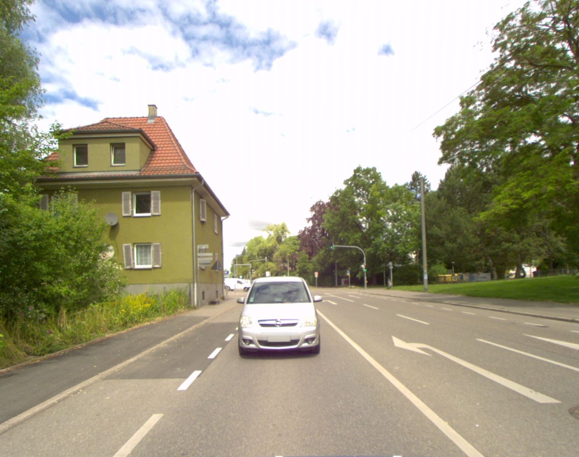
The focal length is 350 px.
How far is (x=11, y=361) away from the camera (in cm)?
610

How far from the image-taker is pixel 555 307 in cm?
1551

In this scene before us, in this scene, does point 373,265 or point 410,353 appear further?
point 373,265

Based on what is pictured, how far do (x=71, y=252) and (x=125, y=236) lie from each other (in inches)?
352

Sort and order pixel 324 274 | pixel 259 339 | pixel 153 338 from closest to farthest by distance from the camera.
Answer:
pixel 259 339
pixel 153 338
pixel 324 274

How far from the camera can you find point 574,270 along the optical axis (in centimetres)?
1836

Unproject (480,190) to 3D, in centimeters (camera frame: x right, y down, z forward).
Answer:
(2338, -441, 4497)

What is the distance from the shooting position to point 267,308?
7502 mm

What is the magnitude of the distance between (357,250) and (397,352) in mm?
48459

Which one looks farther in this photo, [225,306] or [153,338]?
[225,306]

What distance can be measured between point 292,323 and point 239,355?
4.37 feet

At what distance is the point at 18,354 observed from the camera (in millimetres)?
6599

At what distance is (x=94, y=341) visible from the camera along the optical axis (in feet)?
28.8

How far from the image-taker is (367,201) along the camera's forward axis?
6101 cm

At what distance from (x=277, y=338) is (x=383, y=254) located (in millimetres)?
45975

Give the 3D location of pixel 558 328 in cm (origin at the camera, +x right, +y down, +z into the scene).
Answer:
(820, 309, 1061)

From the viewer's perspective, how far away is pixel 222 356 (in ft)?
23.9

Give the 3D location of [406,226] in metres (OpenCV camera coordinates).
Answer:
(17.62, -0.03, 54.44)

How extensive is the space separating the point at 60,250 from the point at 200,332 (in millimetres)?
4657

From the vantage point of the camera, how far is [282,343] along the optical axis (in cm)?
675

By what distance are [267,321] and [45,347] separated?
17.1ft

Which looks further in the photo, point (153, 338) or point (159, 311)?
point (159, 311)

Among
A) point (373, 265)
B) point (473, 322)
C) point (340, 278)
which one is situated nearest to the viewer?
point (473, 322)
